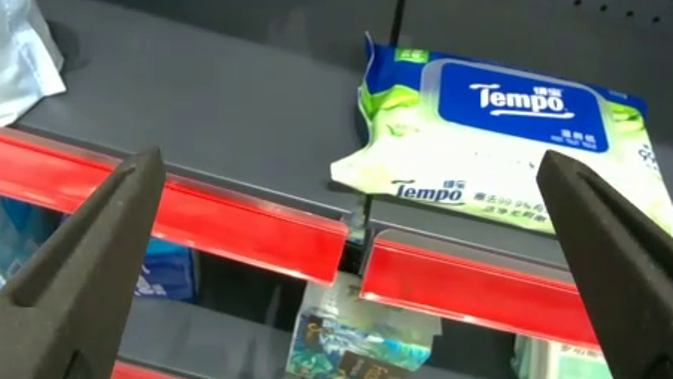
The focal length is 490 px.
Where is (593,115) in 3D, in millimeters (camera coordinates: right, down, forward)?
(155, -45, 306)

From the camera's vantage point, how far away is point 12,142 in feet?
0.935

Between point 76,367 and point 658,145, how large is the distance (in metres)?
0.424

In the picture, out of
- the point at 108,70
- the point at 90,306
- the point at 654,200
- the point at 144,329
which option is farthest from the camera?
the point at 144,329

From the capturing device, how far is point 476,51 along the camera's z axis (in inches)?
16.56

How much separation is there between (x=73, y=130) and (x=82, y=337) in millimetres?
256

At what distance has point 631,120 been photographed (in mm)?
317

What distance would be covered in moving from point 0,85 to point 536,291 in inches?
13.16

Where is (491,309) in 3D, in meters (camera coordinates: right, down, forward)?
(0.094, 0.074, 0.307)

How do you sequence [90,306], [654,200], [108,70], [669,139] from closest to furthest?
[90,306] → [654,200] → [108,70] → [669,139]

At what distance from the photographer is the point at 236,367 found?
63.5 centimetres

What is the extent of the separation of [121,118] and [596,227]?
28.6 centimetres

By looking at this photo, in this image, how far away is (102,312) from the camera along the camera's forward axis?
0.283 feet

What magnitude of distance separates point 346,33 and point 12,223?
45.8 centimetres

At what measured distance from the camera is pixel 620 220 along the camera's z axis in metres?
0.101

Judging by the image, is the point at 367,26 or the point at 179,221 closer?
the point at 179,221

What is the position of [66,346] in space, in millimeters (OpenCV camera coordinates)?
(-41, 24, 73)

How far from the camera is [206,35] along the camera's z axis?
374 mm

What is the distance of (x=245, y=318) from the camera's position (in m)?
0.673

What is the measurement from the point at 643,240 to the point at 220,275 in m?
0.659

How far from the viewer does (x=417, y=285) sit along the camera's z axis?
30.2cm

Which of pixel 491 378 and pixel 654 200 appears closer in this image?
pixel 654 200
